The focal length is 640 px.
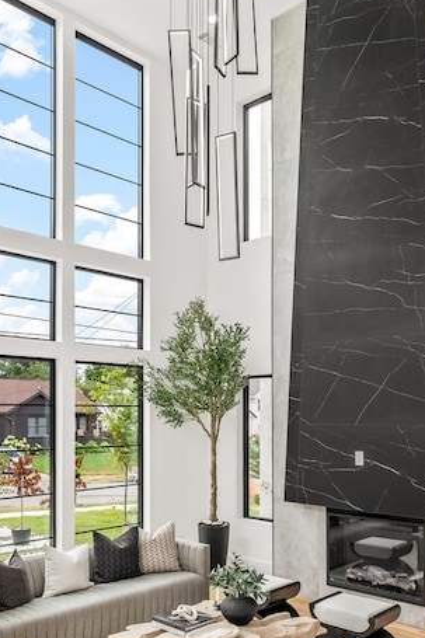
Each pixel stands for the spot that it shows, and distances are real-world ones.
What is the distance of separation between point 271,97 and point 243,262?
168 cm

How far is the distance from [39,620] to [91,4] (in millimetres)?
5413

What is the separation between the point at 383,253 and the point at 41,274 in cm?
308

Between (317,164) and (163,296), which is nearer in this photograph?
(317,164)

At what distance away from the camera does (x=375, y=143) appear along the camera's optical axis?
211 inches

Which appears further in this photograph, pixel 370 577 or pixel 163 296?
pixel 163 296

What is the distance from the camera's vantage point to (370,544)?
5.14 metres

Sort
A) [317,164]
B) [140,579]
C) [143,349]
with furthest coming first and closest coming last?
[143,349], [317,164], [140,579]

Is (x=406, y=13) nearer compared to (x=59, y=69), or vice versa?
(x=406, y=13)

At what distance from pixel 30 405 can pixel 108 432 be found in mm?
921

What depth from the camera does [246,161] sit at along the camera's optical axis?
23.7 feet

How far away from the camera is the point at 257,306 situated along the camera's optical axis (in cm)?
670

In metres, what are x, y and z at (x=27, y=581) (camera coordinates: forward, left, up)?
(4.28, 1.28, -1.82)

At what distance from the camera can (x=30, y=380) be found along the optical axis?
228 inches

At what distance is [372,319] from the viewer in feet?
16.9

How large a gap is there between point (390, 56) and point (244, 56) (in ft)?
4.81

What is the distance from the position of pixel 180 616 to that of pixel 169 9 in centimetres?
544

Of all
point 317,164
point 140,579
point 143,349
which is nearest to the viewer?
point 140,579

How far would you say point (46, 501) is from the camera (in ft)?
18.7

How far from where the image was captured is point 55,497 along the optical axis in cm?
576

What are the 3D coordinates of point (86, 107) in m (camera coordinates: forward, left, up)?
(6.71, 1.23, 2.03)

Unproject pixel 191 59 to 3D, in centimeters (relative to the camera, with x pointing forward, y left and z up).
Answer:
(352, 10, 131)

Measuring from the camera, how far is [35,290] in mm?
6015
